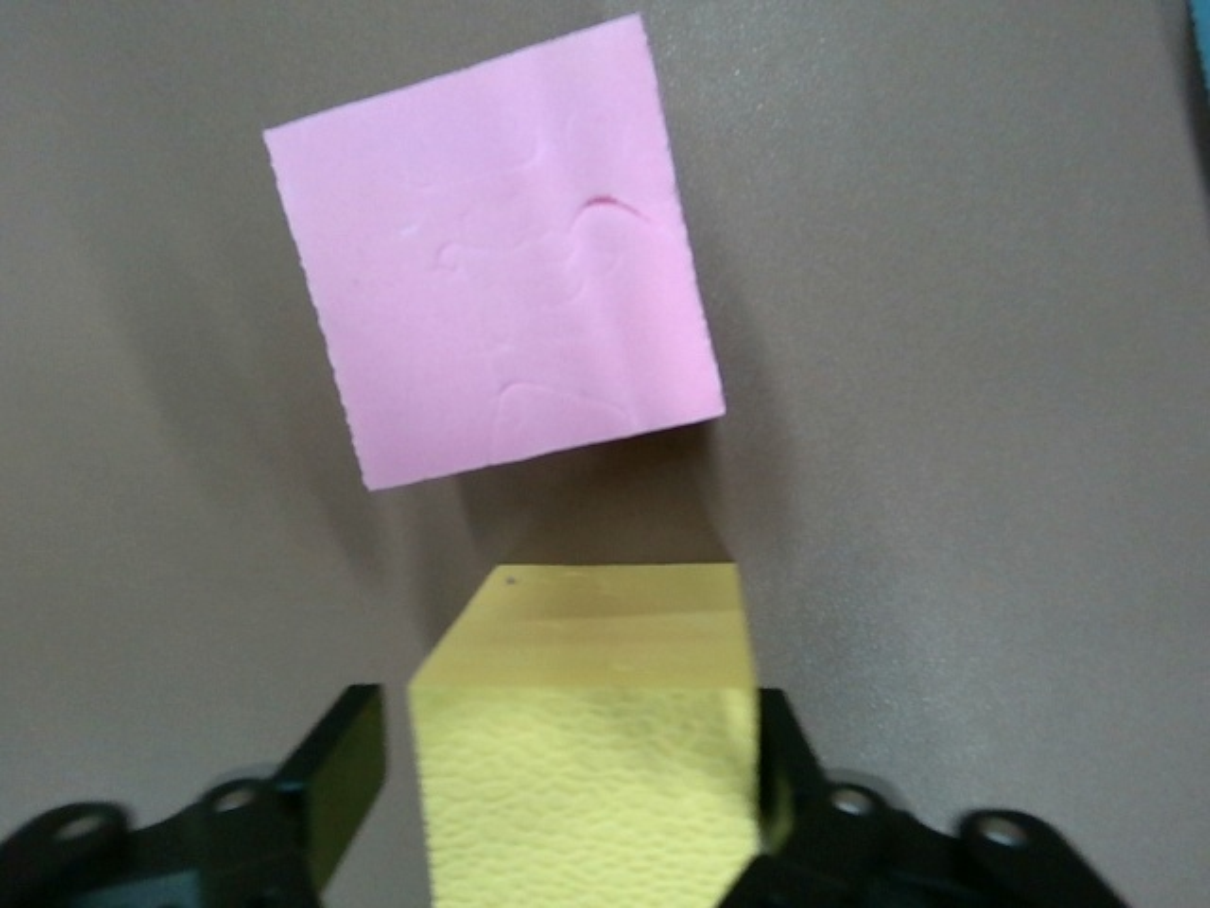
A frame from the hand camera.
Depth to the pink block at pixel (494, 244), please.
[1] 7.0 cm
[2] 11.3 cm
2
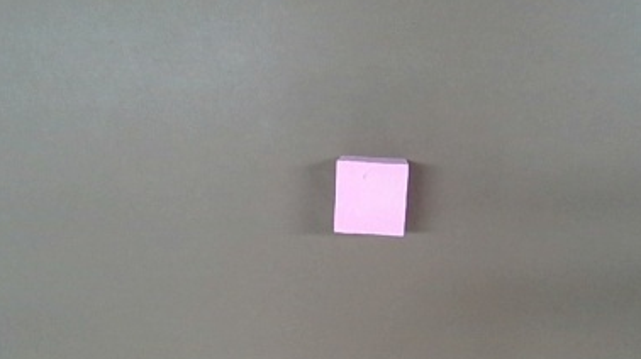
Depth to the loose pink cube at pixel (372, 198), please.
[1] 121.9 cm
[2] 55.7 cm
2
